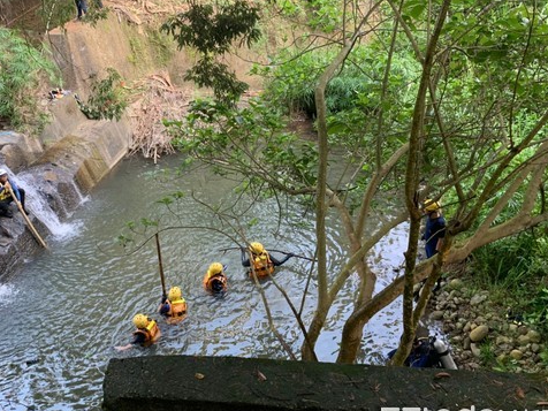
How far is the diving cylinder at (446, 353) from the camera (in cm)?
486.3
